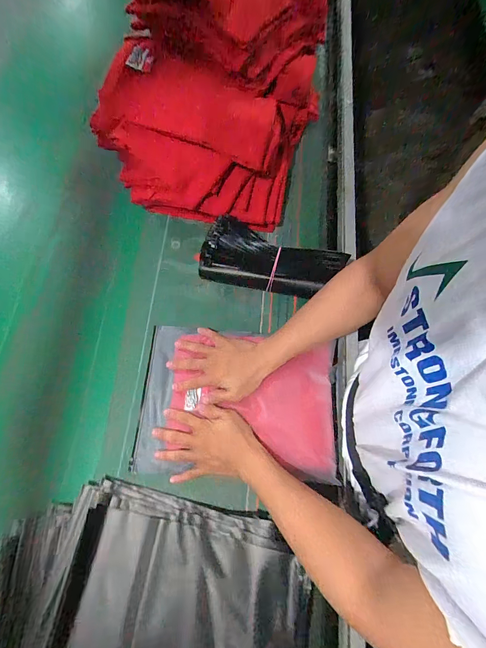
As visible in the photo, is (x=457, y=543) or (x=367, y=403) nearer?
(x=457, y=543)

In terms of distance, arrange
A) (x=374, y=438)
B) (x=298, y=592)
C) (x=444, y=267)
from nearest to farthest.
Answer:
(x=444, y=267) < (x=374, y=438) < (x=298, y=592)

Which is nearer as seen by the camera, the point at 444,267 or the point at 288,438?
the point at 444,267

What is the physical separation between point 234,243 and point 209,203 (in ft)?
0.326

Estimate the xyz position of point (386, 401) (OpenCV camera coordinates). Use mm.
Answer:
(161, 87, 356)

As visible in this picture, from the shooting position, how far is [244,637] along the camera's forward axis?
0.445 metres

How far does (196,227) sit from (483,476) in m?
0.614

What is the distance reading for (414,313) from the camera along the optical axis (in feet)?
0.947

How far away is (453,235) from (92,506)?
1.980ft

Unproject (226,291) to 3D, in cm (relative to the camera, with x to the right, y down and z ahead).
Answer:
(-3.4, -6.8, 65.6)

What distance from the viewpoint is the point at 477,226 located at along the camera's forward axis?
9.27 inches

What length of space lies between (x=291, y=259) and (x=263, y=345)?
0.168 meters

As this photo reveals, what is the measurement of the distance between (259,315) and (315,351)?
6.89 inches

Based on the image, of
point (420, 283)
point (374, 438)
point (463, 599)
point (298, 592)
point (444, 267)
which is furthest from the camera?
point (298, 592)

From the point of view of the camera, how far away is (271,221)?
66.3 cm

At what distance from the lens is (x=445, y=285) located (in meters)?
0.255

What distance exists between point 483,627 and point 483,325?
7.09 inches

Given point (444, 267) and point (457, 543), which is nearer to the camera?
point (457, 543)

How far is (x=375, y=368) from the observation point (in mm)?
391

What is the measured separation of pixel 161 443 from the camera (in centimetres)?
53.5

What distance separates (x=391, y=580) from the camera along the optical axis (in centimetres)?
30.6

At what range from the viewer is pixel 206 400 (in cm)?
54.5

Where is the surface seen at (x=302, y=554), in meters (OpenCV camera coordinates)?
(0.071, 0.274, 0.378)
